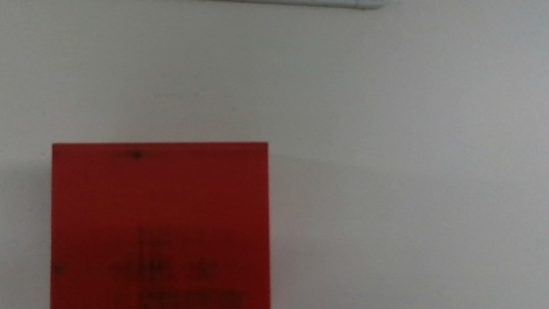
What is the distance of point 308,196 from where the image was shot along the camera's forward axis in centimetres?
19.4

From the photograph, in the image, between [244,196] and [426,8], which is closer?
[244,196]

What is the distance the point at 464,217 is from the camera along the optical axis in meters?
0.192

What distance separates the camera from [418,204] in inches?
7.59

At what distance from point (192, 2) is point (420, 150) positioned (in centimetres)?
8.6

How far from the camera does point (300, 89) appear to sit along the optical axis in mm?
194

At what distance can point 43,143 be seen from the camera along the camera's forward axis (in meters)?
0.195

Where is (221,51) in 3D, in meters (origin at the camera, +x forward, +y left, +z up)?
(0.194, 0.017, 0.033)

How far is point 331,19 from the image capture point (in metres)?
0.194

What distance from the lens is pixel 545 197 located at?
0.192 m

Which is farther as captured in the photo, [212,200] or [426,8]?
[426,8]

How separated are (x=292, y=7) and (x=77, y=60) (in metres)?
0.071

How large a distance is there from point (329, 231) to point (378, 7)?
7.2 cm

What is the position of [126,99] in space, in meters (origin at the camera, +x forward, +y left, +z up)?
(0.194, 0.047, 0.018)

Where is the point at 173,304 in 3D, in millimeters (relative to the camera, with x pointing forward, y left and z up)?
(144, 24, -35)

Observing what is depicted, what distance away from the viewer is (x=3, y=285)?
19.3cm

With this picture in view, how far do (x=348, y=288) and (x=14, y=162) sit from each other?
11.4 centimetres

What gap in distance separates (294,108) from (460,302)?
80 millimetres

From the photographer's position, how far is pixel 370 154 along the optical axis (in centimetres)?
19.3

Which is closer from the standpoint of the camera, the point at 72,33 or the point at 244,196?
the point at 244,196

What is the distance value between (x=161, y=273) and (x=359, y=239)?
73mm
